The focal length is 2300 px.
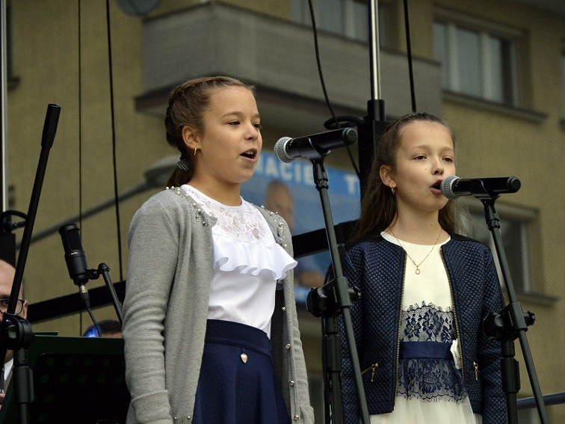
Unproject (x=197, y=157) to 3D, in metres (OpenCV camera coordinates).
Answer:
(-0.23, -0.15, 6.27)

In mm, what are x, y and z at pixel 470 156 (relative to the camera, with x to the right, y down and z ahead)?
(1000, -294, 12263)

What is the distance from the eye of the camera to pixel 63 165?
40.0ft

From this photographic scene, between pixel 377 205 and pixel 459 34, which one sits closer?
pixel 377 205

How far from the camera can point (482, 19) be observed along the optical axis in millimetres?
16293

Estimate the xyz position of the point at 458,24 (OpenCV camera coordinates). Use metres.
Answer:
(1.26, -1.34, 16.50)

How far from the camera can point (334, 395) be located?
5.58 m

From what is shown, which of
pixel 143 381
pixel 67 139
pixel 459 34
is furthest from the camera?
pixel 459 34

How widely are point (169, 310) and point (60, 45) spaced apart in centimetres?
791

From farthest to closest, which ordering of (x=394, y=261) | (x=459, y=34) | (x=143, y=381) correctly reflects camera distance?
(x=459, y=34) > (x=394, y=261) > (x=143, y=381)

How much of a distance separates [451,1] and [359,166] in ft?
26.4

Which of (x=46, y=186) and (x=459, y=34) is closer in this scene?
(x=46, y=186)

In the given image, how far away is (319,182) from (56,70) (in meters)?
8.13

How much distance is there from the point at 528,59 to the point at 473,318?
346 inches

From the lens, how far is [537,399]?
5643mm

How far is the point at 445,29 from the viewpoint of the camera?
16310 millimetres

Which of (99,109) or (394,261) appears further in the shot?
(99,109)

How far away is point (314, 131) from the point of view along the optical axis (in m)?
16.0

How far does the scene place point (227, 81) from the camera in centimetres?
634

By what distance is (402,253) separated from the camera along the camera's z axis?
6597 mm

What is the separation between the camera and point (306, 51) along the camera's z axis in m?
16.0

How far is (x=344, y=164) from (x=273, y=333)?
5.41 meters

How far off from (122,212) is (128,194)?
0.73 m
